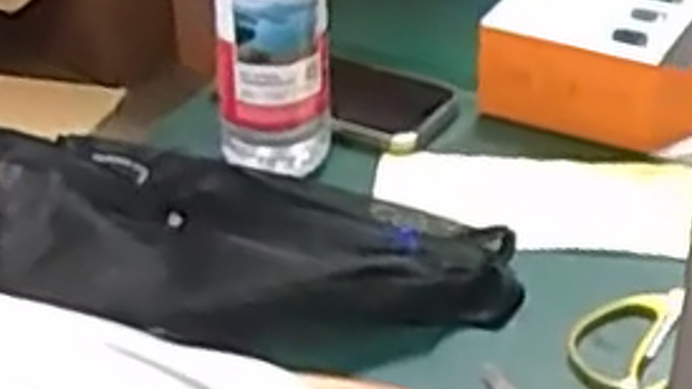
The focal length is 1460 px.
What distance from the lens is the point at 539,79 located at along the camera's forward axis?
875 mm

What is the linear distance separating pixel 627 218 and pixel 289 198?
0.666 ft

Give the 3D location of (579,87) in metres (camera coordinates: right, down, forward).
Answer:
(0.139, -0.064, 0.866)

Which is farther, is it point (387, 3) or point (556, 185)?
point (387, 3)

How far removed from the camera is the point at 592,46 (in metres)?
0.858

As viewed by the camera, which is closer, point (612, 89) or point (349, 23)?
point (612, 89)

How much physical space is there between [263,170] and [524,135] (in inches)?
6.33

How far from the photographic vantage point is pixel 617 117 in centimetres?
86.3

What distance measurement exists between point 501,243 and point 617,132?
141mm

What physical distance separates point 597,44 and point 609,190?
8.7 centimetres

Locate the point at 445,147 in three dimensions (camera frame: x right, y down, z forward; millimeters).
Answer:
(60, -28, 880)

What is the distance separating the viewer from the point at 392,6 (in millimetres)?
1094

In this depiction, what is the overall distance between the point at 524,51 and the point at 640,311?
0.645 feet

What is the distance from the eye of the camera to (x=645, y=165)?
850mm

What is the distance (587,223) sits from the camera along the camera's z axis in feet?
2.801

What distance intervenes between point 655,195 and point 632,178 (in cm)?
1.7

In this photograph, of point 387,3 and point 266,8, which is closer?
point 266,8

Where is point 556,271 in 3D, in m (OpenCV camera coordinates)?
(0.111, 0.040, 0.773)

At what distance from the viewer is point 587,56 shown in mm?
846

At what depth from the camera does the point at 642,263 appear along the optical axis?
0.764 metres

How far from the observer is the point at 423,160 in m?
0.876
